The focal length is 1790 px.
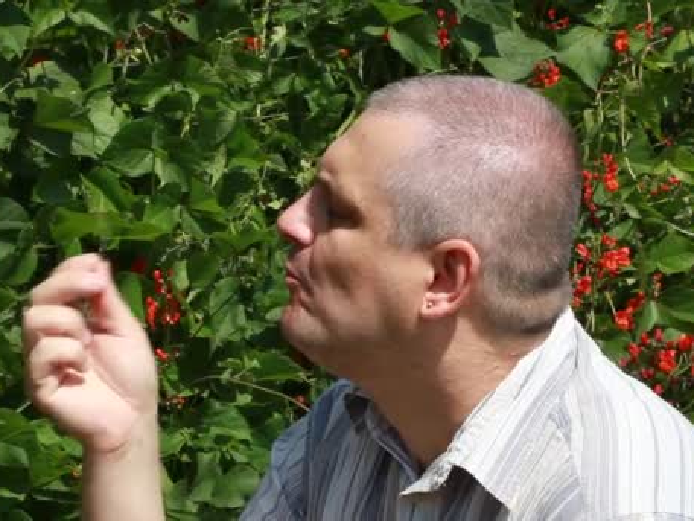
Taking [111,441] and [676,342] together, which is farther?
[676,342]

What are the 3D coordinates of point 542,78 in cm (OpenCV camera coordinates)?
(40, -37, 364)

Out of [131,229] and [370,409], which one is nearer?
[370,409]

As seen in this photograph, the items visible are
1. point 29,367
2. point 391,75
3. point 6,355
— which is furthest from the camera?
point 391,75

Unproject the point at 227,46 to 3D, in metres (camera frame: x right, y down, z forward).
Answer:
(-0.22, -0.40, 3.32)

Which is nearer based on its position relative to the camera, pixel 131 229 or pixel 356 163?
pixel 356 163

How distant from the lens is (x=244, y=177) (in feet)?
10.8

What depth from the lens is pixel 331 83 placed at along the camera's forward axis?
3473 millimetres

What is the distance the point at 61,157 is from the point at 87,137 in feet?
0.19

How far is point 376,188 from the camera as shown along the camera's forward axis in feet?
7.37

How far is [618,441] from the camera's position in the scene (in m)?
2.12

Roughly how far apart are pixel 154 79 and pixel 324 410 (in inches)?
33.8

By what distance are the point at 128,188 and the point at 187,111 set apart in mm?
174

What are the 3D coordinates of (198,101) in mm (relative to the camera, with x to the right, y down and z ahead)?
(-268, -287, 3231)

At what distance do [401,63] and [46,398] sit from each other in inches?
64.2

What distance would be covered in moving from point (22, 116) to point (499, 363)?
1.16 meters

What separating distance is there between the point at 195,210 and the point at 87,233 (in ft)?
0.76

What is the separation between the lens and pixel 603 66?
3.70 meters

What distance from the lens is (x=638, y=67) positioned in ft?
12.4

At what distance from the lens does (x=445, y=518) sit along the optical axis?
87.5 inches

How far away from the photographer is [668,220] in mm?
3776

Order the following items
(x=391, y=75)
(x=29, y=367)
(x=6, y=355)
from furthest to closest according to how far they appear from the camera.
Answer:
(x=391, y=75) → (x=6, y=355) → (x=29, y=367)

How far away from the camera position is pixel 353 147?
7.46ft
